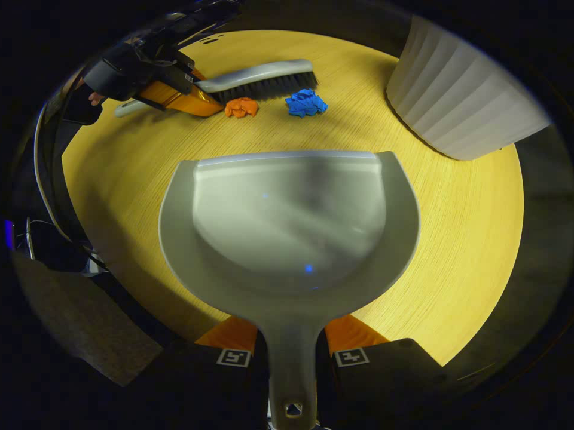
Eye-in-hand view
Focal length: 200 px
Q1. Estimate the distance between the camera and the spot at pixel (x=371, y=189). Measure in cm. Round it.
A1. From where the picture was taken, the spot at pixel (x=371, y=189) is about 17 cm away.

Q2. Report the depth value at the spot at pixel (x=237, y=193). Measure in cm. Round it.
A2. The distance between the lens and the spot at pixel (x=237, y=193) is 18 cm.

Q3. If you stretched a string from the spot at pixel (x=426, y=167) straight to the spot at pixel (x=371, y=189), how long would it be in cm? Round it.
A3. Between the spot at pixel (x=426, y=167) and the spot at pixel (x=371, y=189), the distance is 10 cm.

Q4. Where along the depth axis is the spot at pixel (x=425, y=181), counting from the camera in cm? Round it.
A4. The scene depth at the spot at pixel (x=425, y=181) is 18 cm.

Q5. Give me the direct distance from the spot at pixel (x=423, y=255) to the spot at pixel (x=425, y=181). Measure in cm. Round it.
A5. The distance separating the spot at pixel (x=423, y=255) and the spot at pixel (x=425, y=181) is roughly 10 cm.

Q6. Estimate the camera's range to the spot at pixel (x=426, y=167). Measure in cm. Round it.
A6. The spot at pixel (x=426, y=167) sits 18 cm from the camera.

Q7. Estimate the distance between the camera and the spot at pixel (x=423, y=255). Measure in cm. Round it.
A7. The z-distance from the camera to the spot at pixel (x=423, y=255) is 17 cm.

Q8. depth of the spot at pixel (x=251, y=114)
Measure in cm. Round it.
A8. The photo places the spot at pixel (x=251, y=114) at a depth of 21 cm.

